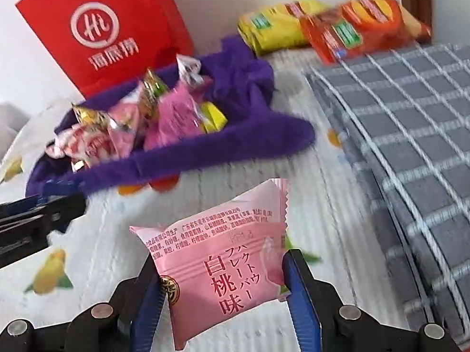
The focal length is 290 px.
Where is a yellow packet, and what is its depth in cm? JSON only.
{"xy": [272, 29], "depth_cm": 42.2}
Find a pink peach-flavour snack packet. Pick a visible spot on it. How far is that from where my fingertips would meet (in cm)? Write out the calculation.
Where the fingertips would meet: pixel (229, 262), depth ≈ 12.9 cm
Pink peach-flavour snack packet: pixel (219, 259), depth ≈ 10.3 cm
Forward = object depth - fingertip depth = 10.3 - 12.9 = -2.6 cm
Right of the fingertips ≈ -0.4 cm
Down from the fingertips ≈ -0.9 cm
Distance = sqrt(forward^2 + right^2 + down^2) = sqrt((-2.6)^2 + (-0.4)^2 + (-0.9)^2) = 2.8 cm
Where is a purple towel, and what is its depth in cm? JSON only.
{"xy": [240, 89], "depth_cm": 35.7}
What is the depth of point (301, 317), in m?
0.084
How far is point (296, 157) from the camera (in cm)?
28.8
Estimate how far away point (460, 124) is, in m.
0.217
